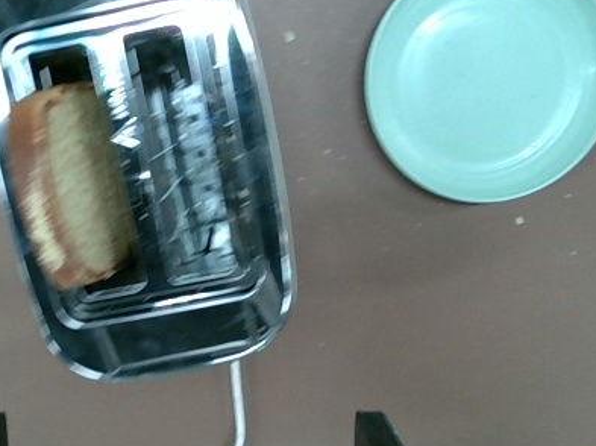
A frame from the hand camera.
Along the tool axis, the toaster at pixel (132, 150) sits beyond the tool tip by 16 cm.
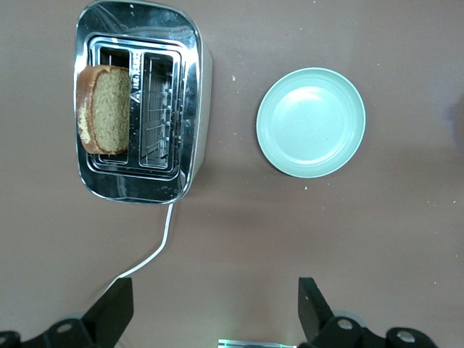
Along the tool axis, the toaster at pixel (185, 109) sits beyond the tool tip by 19 cm.
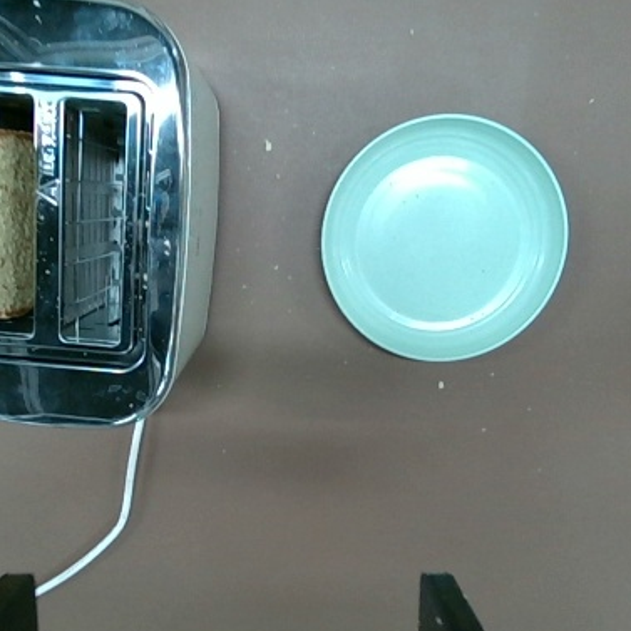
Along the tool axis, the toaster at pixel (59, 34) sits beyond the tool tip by 20 cm.
